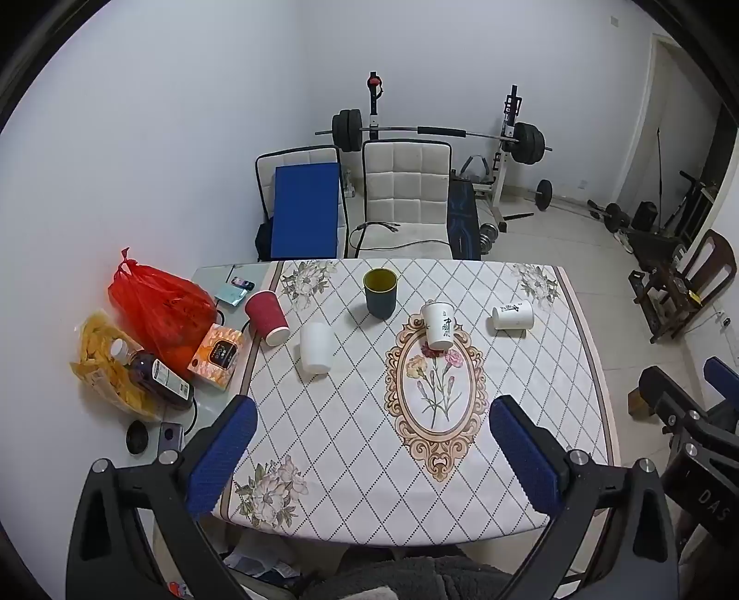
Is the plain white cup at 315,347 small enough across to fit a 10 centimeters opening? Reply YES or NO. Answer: YES
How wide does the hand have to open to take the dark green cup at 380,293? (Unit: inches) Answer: roughly 2.6 inches
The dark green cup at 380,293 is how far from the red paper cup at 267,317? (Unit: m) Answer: roughly 0.251 meters
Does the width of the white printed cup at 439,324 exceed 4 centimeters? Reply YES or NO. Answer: YES
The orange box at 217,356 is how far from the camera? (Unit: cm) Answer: roughly 55.6 centimeters
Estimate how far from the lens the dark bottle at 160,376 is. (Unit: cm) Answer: roughly 44.1 centimeters
